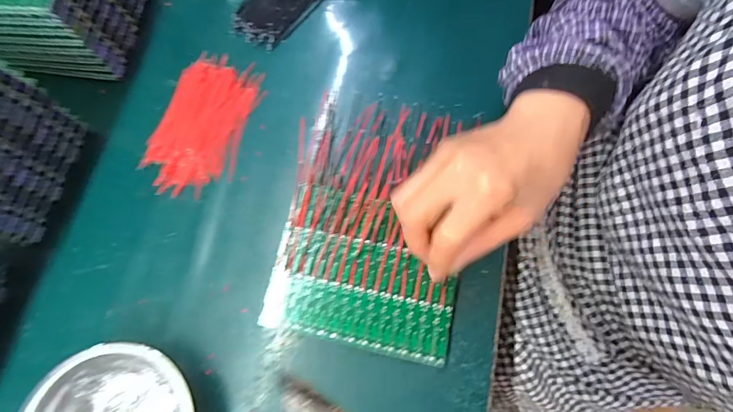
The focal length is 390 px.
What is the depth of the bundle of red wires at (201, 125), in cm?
38.5
